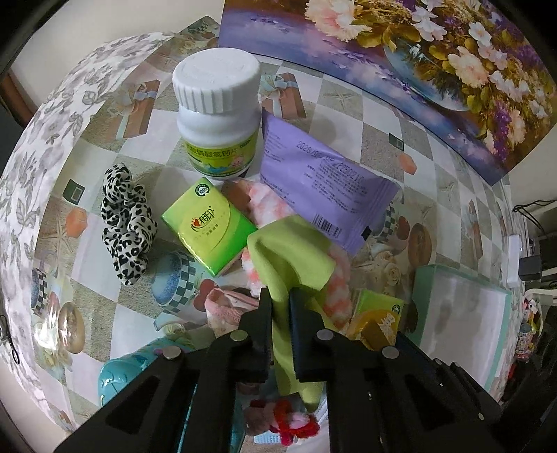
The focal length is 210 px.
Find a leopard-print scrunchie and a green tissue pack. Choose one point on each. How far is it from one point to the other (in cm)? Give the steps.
Leopard-print scrunchie: pixel (127, 223), depth ~ 13.7 cm
Green tissue pack: pixel (209, 230), depth ~ 14.7 cm
Gap in the image plane ~ 6.9 cm
Depth gap = 14.7 - 13.7 = 1.0 cm
Straight-line distance = sqrt(gap in the image plane**2 + depth gap**2) = sqrt(6.9**2 + 1.0**2) = 7.0 cm
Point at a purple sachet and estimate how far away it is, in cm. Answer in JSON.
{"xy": [324, 188], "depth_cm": 11.7}
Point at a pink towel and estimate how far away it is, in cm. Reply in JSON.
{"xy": [226, 307], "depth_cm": 14.3}
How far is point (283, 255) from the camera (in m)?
0.12
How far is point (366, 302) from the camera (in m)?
0.16
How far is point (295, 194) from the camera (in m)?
0.13
